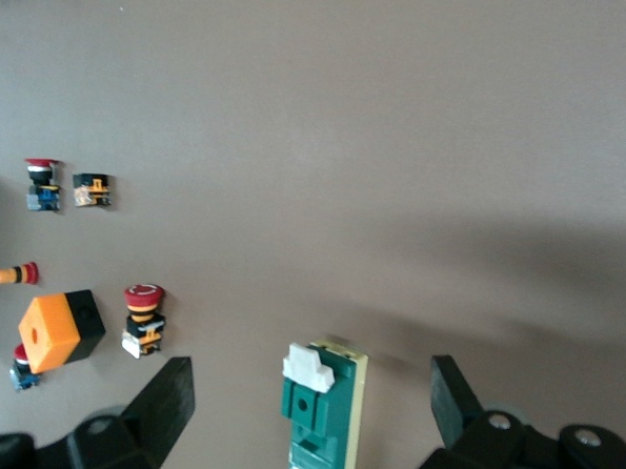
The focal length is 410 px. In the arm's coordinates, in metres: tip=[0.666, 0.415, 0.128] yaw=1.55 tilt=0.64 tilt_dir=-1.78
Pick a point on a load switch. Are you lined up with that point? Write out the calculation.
Load switch: at (316, 410)
Spot straight below the gripper: (441, 310)
Offset right in the image ≈ -0.073 m
Offset up in the image ≈ -0.071 m
Image right, in the arm's axes = (cos(yaw), sin(yaw)) = (cos(1.55), sin(1.55)) = (0.021, 1.000)
Image up, in the arm's axes = (-sin(yaw), cos(yaw)) = (-1.000, 0.021)
Move = offset right × image right + offset up × image up = -0.073 × (0.021, 1.000) + (-0.071) × (-1.000, 0.021) = (0.069, -0.074) m
Target = tip + move = (0.666, 0.415) + (0.069, -0.074) = (0.735, 0.341) m
Length of the move = √(0.069² + (-0.074)²) = 0.101 m
Lined up (within 0.02 m)? 0.101 ≥ 0.02, so no
